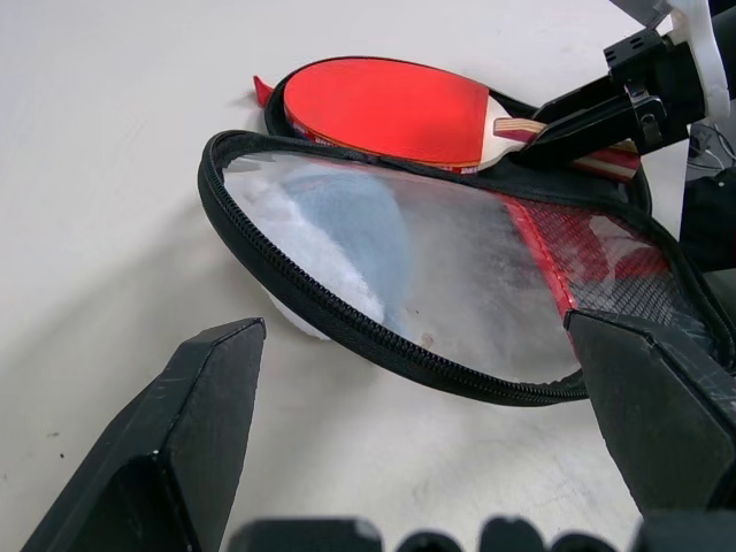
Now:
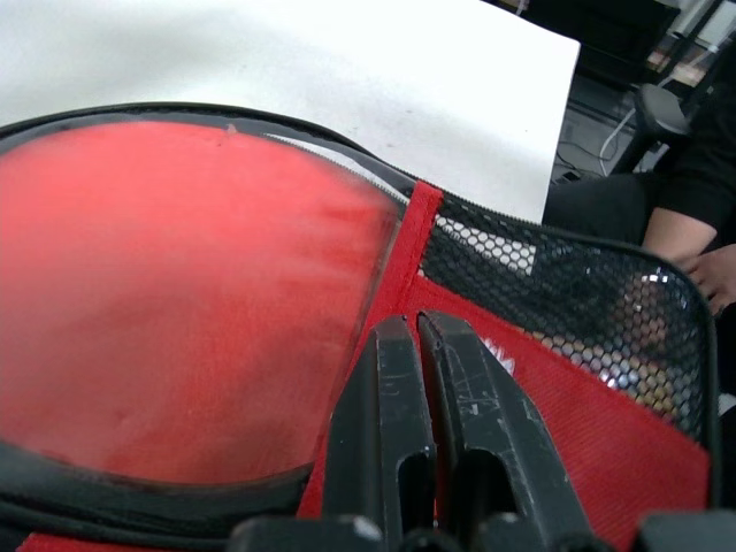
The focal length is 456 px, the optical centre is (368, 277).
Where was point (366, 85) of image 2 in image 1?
[535, 59]
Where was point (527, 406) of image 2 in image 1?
on the gripper
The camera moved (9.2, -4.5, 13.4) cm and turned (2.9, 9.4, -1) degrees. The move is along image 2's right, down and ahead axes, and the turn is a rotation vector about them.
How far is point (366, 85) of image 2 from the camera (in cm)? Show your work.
Match in image 1: (535, 59)
Lens distortion: small
With the camera's turn undone = (535, 59) rotated by (-2.9, -9.4, 1) degrees = (455, 98)
Parallax in x = 455 - 366 = 89 px
Pixels from centre = 455 - 368 = 87 px
Depth = (focal length · move right - pixels from centre · move ahead) / parallax = (456 · 9.2 - 87 · 13.4) / 89 = (4195.2 - 1165.8) / 89 = 3029.4 / 89 = 34.0 cm
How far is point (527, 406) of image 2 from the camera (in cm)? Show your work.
Match in image 1: it moves with the camera, so can't triangulate
Depth by eye ≈ 6.7 cm
